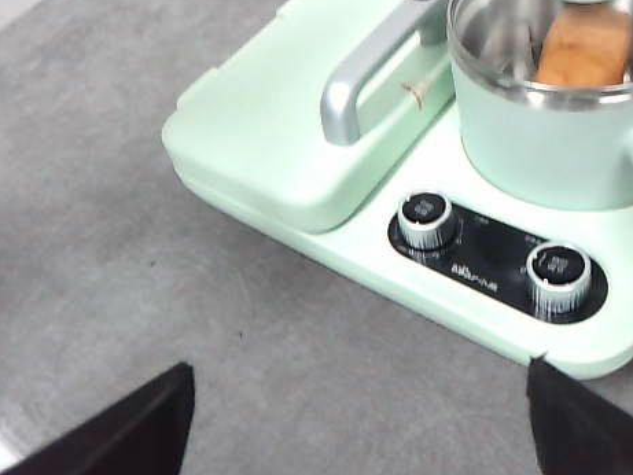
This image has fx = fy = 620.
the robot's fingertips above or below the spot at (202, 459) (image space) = above
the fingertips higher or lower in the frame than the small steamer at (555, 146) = lower
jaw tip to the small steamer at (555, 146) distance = 24.7 centimeters
